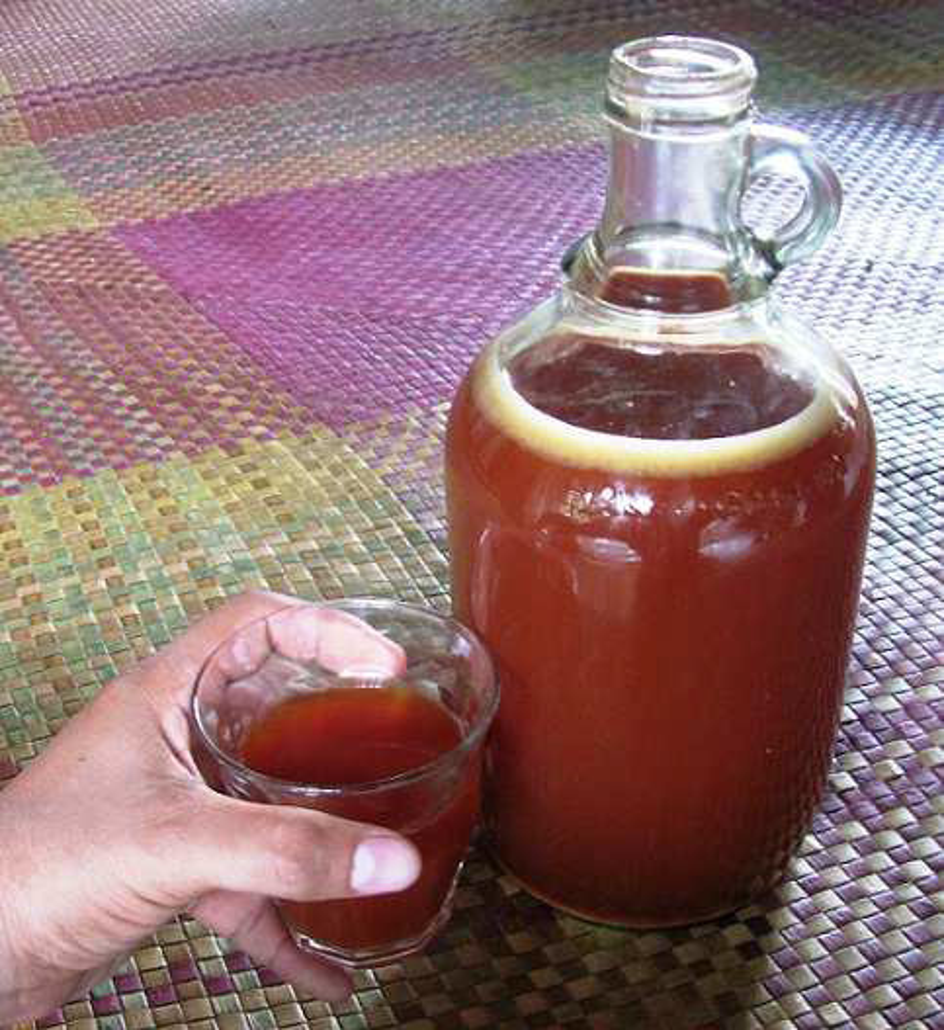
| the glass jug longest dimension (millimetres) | 240 |
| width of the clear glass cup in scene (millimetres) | 77 |
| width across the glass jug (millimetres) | 110 |
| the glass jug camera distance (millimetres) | 563 |
